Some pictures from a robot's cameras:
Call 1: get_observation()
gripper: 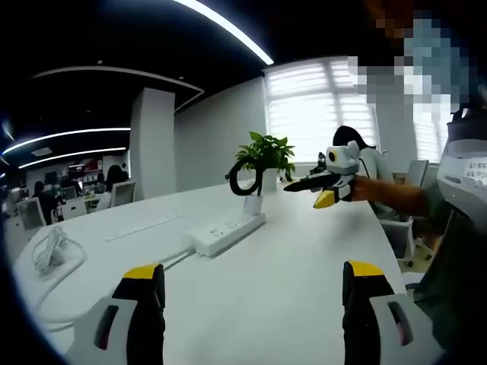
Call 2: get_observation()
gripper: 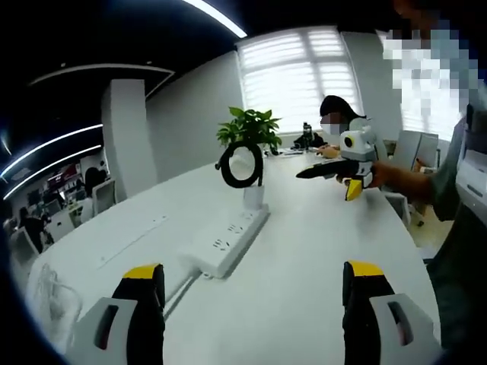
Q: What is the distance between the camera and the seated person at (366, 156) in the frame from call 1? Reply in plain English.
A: Depth: 69 cm.
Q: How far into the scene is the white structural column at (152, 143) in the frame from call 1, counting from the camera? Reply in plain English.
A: The camera is 256 cm from the white structural column at (152, 143) in the frame from call 1.
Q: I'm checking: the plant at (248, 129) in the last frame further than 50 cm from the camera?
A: yes
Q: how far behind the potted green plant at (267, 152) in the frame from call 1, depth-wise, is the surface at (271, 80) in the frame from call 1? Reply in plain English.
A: Around 136 cm deeper.
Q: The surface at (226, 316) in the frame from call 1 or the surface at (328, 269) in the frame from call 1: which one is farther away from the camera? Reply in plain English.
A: The more distant is the surface at (328, 269) in the frame from call 1.
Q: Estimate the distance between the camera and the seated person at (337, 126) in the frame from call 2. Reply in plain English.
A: It's roughly 77 cm from the lens.
